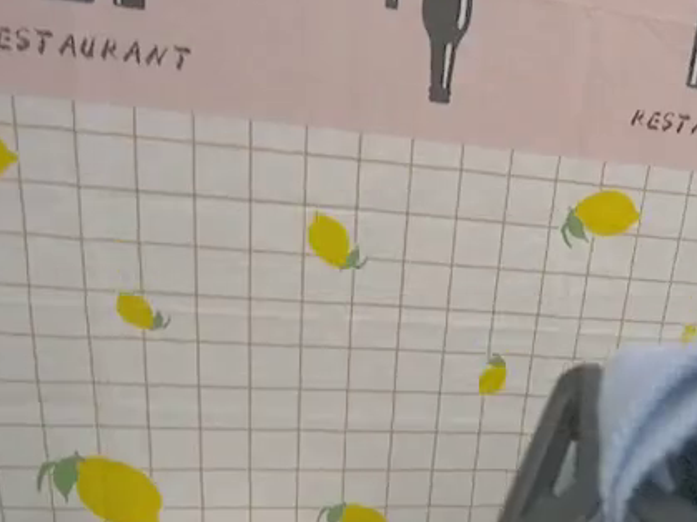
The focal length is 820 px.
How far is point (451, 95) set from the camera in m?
0.818

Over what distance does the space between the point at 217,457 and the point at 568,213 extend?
1.532 ft

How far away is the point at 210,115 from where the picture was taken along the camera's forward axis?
0.830 metres

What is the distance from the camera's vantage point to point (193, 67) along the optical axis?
818 mm

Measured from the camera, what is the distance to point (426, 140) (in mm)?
832

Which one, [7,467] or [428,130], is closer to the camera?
[428,130]

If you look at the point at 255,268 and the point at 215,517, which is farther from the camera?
the point at 215,517

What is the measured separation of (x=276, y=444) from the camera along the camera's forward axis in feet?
3.080

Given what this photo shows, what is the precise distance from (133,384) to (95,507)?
16.0 cm

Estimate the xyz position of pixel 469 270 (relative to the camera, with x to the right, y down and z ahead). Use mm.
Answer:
(127, 8, 871)

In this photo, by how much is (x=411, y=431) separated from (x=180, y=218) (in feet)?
1.082

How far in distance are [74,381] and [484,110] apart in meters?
0.498

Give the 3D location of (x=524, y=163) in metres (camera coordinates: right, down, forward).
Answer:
(0.178, -0.103, 0.835)

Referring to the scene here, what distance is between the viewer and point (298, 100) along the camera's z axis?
0.824 metres

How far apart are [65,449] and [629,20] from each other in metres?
0.732

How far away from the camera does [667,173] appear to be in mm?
834

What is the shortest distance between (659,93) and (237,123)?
41.7 cm

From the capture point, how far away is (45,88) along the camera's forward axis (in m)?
0.827

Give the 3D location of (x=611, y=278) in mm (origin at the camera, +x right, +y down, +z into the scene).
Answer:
(286, 16, 872)

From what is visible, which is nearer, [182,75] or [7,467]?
[182,75]

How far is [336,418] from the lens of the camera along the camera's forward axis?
928 millimetres
